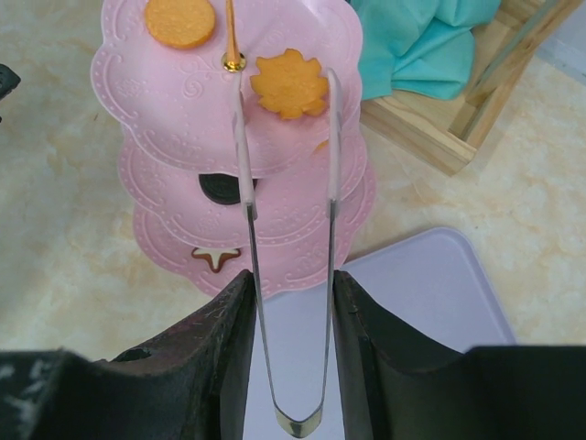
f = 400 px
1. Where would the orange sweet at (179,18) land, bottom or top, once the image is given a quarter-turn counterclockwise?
bottom
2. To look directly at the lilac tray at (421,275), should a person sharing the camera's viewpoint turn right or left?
right
